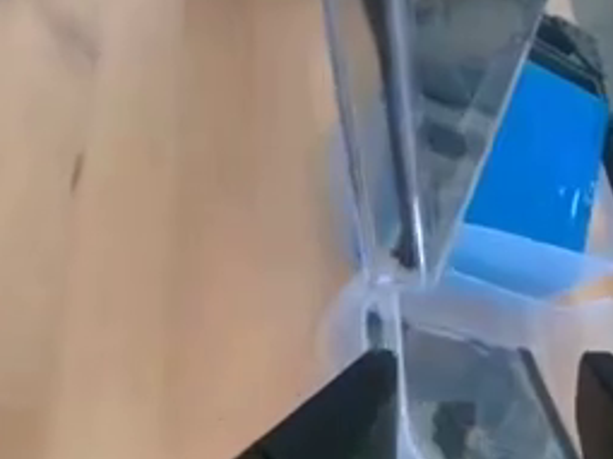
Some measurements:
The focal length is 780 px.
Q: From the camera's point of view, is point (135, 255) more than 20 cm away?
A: yes
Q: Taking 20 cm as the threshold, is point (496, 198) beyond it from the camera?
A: yes
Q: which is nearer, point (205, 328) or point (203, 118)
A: Point (205, 328) is closer to the camera.
